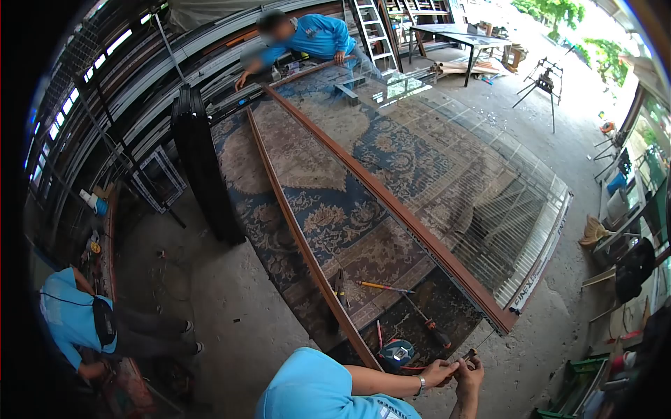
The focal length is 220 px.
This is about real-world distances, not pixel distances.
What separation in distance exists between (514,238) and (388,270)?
485 millimetres

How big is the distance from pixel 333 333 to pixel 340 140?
31.61 inches

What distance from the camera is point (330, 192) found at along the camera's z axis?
0.818m

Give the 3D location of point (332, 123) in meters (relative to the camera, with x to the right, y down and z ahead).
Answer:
(-0.117, -0.430, 1.073)

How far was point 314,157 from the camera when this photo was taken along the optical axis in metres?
0.933

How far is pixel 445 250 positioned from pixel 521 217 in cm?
37.1

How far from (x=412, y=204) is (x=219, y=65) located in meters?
2.505

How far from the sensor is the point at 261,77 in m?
1.562

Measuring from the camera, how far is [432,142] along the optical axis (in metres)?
0.917

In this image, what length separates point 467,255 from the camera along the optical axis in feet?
2.048

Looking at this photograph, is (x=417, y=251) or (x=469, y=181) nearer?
(x=417, y=251)

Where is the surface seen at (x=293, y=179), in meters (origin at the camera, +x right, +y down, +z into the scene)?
(-0.254, -0.110, 0.866)

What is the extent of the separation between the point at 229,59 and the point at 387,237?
8.425 ft

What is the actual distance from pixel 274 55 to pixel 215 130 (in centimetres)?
77.1

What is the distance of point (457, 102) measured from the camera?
7.527ft

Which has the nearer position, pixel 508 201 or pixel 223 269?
pixel 508 201

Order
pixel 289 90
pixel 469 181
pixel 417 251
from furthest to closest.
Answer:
1. pixel 289 90
2. pixel 469 181
3. pixel 417 251

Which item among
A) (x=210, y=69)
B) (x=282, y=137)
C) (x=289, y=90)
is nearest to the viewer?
(x=282, y=137)

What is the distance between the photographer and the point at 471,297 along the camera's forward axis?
51.3cm

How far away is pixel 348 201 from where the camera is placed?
78.5cm

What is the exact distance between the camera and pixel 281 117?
1.160 m

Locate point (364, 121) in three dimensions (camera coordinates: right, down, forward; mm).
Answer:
(47, -433, 1043)

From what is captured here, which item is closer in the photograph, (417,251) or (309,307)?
(309,307)
